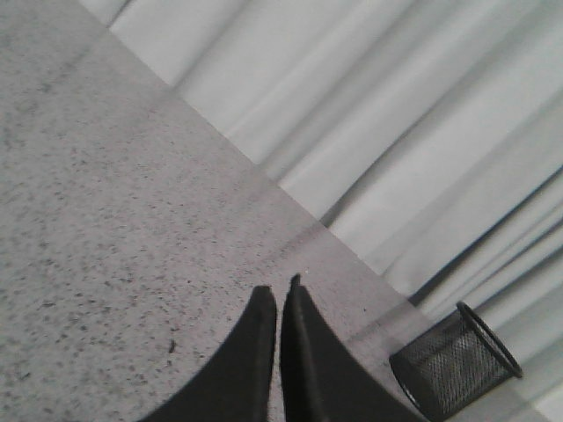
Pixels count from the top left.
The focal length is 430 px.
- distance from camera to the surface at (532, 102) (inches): 23.4
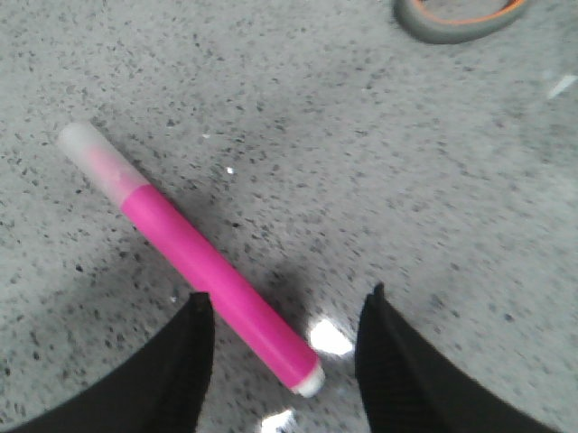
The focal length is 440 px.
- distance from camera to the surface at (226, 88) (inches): 7.5
